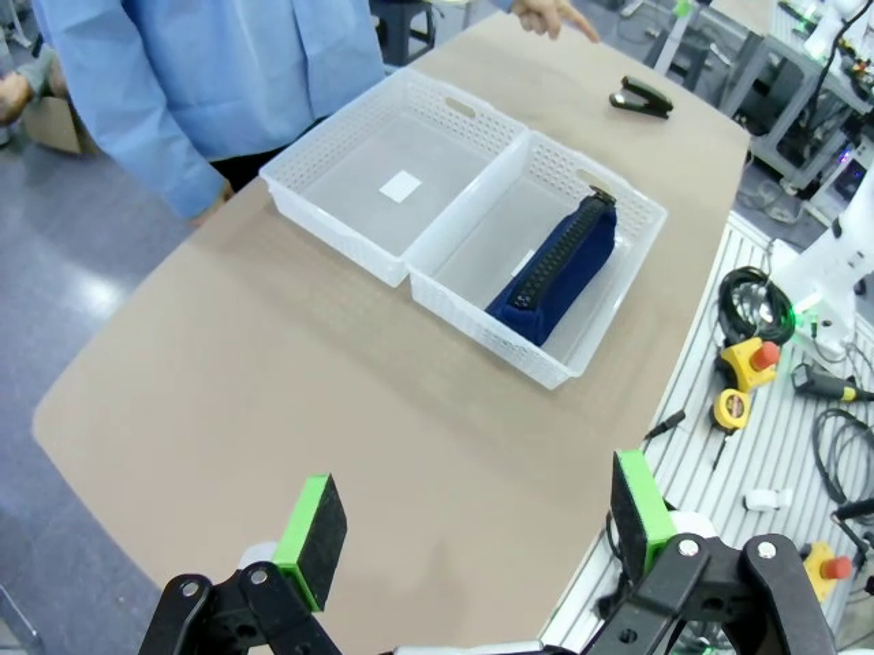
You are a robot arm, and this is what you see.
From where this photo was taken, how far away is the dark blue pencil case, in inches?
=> 19.6
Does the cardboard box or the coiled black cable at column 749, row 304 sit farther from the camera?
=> cardboard box
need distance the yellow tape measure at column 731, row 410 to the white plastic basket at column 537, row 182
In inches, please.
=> 17.9
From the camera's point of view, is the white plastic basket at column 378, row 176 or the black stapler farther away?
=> black stapler
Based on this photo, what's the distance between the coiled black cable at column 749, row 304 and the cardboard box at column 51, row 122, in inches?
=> 100.7
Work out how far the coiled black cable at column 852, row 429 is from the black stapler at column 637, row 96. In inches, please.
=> 30.4
